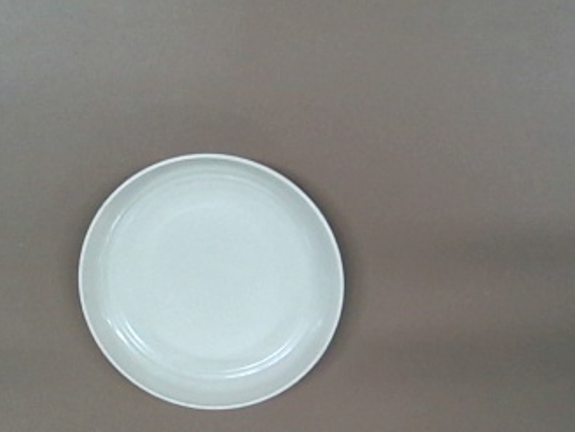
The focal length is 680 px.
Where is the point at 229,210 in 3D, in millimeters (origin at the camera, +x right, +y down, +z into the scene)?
(-44, -3, 516)

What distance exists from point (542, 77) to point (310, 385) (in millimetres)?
296

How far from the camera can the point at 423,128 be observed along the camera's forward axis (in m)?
0.509

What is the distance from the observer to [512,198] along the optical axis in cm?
51.7

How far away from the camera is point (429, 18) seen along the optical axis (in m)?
0.496

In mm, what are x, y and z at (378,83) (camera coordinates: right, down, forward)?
(66, -97, 504)

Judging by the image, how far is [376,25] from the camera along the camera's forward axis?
1.629 ft

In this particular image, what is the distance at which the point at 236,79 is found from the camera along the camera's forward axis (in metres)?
0.504

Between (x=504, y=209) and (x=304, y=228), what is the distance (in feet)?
0.504

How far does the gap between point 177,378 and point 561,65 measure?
37.6cm

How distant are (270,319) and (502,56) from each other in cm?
26.2

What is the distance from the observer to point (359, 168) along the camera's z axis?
51.4cm

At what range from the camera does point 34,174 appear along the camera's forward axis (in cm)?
51.8

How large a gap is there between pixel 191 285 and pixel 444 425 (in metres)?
0.239

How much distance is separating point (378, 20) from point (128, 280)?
0.270 meters

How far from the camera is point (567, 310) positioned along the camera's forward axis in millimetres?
532

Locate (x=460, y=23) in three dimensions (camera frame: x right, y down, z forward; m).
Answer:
(0.124, -0.138, 0.496)

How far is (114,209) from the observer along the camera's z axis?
0.503 metres
